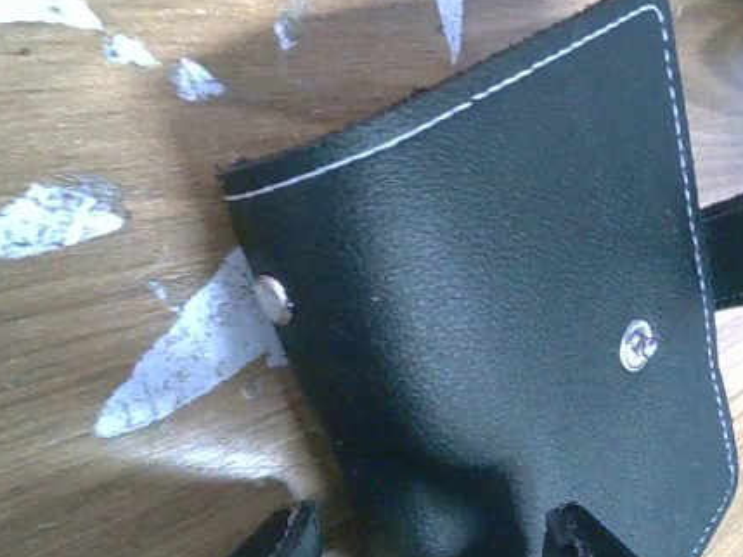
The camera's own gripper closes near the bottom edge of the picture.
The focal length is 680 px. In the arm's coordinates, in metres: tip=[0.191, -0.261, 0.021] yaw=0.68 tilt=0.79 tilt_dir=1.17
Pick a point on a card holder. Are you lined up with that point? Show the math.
Card holder: at (513, 282)
Spot straight below the gripper: (428, 549)
Offset right in the picture ≈ 0.010 m
Offset up in the picture ≈ 0.037 m
Picture right, in the arm's axes = (cos(yaw), sin(yaw)) = (cos(0.68), sin(0.68)) = (0.778, 0.629)
Picture up, in the arm's axes = (-sin(yaw), cos(yaw)) = (-0.629, 0.778)
Move = offset right · picture right + offset up · picture up = 0.010 · (0.778, 0.629) + 0.037 · (-0.629, 0.778) = (-0.015, 0.035) m
Goal = tip + move = (0.191, -0.261) + (-0.015, 0.035) = (0.176, -0.226) m
Length of the move = √((-0.015)² + 0.035²) = 0.038 m
Lined up (within 0.02 m)? 0.038 ≥ 0.02, so no
